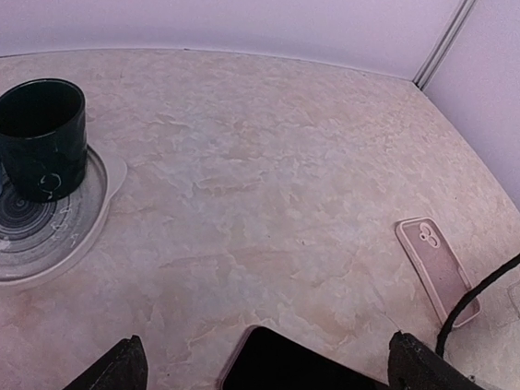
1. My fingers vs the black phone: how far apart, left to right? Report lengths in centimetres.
1.0 right
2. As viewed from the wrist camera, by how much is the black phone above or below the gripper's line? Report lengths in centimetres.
14.3 down
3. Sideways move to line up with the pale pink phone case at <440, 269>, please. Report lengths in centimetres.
22.6 right
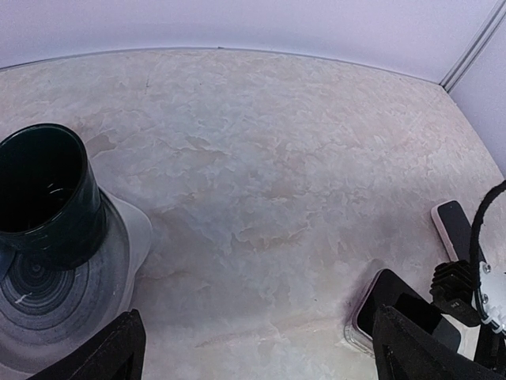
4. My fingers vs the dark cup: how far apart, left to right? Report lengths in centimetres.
11.1 left
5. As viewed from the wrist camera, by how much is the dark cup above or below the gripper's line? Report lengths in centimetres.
1.6 up
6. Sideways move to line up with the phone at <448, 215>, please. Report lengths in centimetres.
27.2 right
